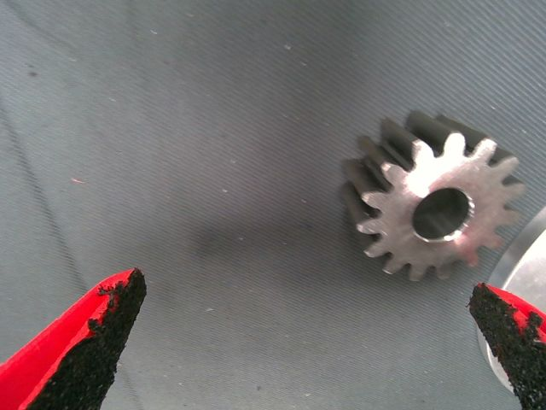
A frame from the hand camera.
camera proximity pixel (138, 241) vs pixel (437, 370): pixel (138, 241)
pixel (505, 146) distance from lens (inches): 4.1
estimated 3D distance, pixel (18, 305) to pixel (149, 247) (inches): 2.3
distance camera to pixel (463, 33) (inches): 3.5
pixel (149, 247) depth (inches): 4.5
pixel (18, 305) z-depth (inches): 4.9
